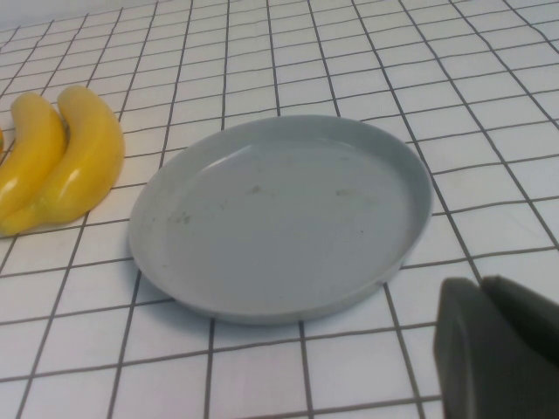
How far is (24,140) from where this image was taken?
1.370 ft

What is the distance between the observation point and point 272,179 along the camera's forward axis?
386 mm

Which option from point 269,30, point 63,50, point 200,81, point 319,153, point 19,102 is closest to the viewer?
point 319,153

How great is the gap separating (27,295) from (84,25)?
1.631 feet

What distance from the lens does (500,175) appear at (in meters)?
0.351

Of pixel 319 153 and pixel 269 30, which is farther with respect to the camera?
pixel 269 30

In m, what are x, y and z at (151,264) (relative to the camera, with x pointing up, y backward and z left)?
(-0.028, -0.332, 0.079)

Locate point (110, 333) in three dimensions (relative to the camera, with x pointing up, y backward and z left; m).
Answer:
(-0.065, -0.307, 0.096)

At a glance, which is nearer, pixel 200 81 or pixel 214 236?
pixel 214 236

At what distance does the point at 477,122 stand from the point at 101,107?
303mm

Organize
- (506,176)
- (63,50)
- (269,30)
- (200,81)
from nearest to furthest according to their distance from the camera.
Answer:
(506,176) < (200,81) < (269,30) < (63,50)

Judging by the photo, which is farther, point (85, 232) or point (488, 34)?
point (488, 34)

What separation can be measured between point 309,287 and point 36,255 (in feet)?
0.652

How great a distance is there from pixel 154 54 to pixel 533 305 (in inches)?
22.90

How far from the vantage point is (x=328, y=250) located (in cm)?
32.3

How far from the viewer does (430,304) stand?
0.283m

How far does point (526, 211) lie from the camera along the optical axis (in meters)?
0.322

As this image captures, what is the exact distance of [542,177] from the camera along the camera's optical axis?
1.123 ft

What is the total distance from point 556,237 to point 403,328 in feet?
0.356

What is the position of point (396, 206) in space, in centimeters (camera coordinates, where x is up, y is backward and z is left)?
(0.9, -34.1, -7.7)

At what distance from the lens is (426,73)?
1.531ft

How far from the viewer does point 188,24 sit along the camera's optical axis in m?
0.658

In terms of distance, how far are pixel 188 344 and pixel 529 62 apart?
0.367 m
